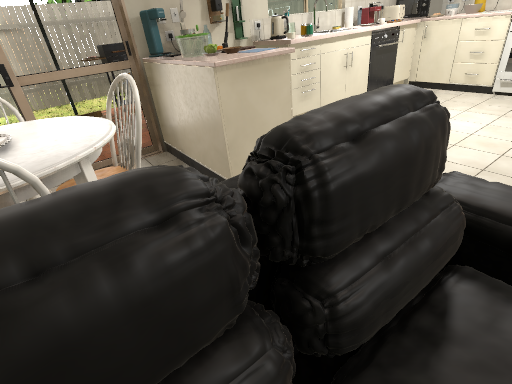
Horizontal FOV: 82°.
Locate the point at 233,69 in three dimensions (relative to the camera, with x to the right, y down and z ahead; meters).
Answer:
(-0.139, -0.757, 1.820)

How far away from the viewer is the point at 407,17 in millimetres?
4307

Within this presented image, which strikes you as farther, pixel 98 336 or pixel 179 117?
pixel 179 117

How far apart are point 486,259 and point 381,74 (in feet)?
12.11

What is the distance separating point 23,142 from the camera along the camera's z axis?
3.975 ft

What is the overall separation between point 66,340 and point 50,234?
0.10 metres

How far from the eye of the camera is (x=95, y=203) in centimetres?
33.3

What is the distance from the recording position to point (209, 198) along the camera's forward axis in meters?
0.40

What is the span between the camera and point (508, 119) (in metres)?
2.93

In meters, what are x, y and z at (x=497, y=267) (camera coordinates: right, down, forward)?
(0.672, 0.210, 0.819)

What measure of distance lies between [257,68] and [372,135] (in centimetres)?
156.6

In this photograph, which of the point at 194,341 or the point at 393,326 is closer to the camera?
the point at 194,341

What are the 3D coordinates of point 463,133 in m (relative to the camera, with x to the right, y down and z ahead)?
(1.928, -0.544, 2.735)

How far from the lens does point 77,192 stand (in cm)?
34.6

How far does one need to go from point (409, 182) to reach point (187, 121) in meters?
2.05

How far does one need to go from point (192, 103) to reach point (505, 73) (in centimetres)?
375.8

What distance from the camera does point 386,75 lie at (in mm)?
3990

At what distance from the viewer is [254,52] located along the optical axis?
1978 mm

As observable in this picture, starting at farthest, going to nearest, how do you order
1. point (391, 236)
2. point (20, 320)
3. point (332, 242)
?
point (391, 236), point (332, 242), point (20, 320)

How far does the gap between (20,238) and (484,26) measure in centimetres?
479.7

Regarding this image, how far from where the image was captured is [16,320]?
10.46 inches

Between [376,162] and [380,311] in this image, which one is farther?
[380,311]

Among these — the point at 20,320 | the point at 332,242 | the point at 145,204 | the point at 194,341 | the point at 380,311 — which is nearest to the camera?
the point at 20,320
